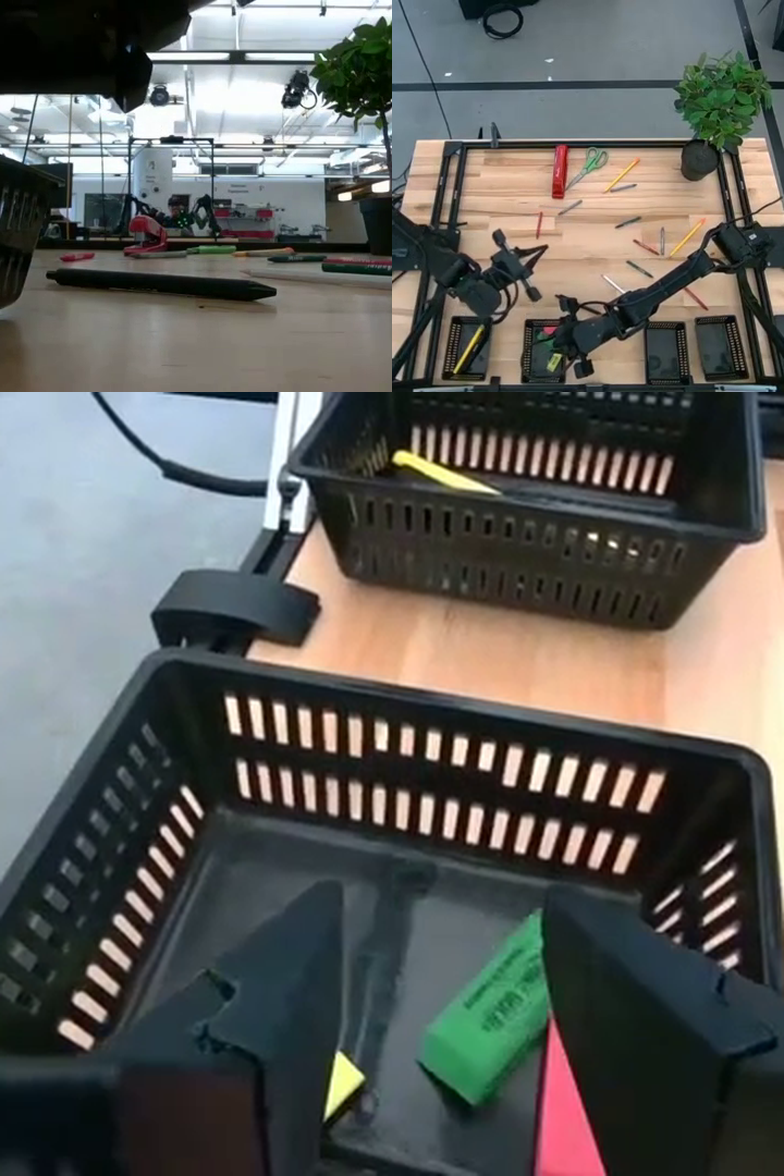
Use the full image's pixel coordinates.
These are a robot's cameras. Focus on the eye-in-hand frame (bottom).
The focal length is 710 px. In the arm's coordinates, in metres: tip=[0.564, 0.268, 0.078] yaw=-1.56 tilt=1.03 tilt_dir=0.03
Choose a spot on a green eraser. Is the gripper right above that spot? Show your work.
Green eraser: pixel (482, 1009)
Spot straight below the gripper: (438, 1062)
Error right in the picture ≈ 0.011 m
Error up in the picture ≈ 0.012 m
Picture right, in the arm's axes = (cos(yaw), sin(yaw)) = (cos(-1.56), sin(-1.56)) = (0.011, -1.000)
Picture up, in the arm's axes = (-sin(yaw), cos(yaw)) = (1.000, 0.011)
Move = error right × picture right + error up × picture up = 0.011 × (0.011, -1.000) + 0.012 × (1.000, 0.011) = (0.012, -0.011) m
Goal = tip + move = (0.564, 0.268) + (0.012, -0.011) = (0.576, 0.257) m
Distance to move = √(0.012² + (-0.011)²) = 0.016 m
Lined up (within 0.02 m)? 0.016 < 0.02, so yes
